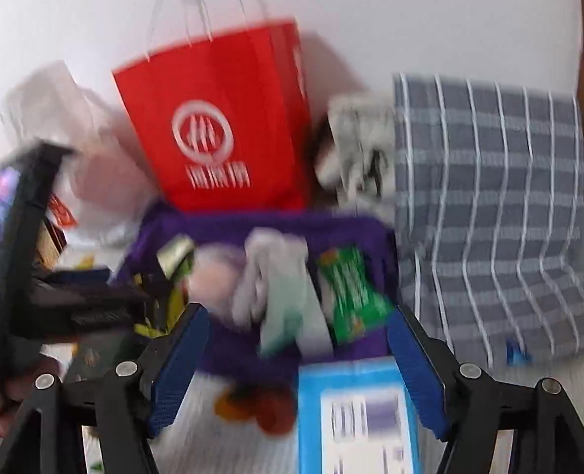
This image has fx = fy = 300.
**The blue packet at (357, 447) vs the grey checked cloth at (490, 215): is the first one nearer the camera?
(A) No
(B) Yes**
B

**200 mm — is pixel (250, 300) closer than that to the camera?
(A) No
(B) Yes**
A

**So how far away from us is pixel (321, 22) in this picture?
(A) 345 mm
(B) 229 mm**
A

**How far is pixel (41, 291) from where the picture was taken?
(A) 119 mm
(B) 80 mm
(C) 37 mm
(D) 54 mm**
A

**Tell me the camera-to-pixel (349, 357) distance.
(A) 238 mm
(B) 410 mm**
A

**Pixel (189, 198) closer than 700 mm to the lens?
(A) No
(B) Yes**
B

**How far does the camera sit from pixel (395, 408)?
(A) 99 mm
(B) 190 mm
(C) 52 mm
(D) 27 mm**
B

